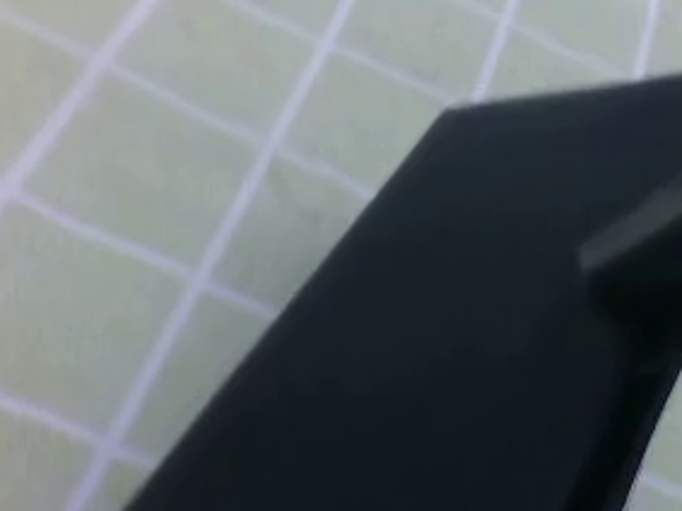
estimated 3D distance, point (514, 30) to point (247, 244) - 4.9 inches.
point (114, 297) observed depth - 10.6 inches.
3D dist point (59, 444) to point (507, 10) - 7.7 inches.
